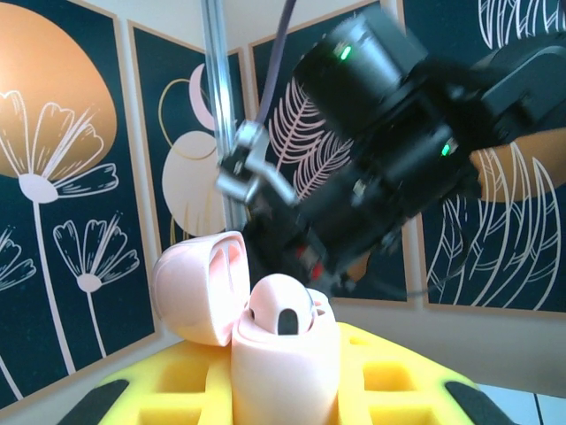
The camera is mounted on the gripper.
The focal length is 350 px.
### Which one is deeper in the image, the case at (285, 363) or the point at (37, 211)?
point at (37, 211)

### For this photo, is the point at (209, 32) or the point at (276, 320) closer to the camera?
point at (276, 320)

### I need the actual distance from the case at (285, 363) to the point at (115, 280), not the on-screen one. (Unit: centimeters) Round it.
65

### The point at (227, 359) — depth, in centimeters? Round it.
7

